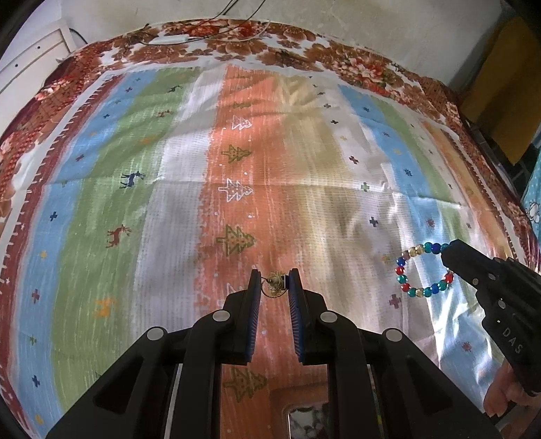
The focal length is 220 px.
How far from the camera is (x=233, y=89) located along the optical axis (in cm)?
38.7

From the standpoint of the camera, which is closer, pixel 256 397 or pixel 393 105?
pixel 256 397

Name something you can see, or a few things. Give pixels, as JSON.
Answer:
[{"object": "bead bracelet", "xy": [415, 272]}, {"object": "pinched gold earring", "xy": [275, 286]}]

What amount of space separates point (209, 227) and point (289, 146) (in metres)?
0.181

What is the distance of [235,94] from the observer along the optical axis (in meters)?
0.379

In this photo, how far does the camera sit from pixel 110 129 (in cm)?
27.8

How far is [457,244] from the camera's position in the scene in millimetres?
121

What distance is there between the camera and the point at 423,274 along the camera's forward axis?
251mm

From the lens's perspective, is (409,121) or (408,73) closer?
(409,121)

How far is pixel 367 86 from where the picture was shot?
0.568 meters

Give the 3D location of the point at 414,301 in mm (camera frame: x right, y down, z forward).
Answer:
(193, 109, 225)

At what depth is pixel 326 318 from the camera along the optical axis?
0.074m

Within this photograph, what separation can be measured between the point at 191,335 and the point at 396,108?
2.554 feet

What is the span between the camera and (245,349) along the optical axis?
65mm

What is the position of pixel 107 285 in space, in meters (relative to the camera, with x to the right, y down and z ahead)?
(-0.170, 0.068, 0.168)

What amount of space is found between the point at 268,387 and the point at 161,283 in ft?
0.475

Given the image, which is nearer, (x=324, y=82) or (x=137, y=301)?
(x=137, y=301)

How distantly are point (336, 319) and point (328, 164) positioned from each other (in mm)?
280
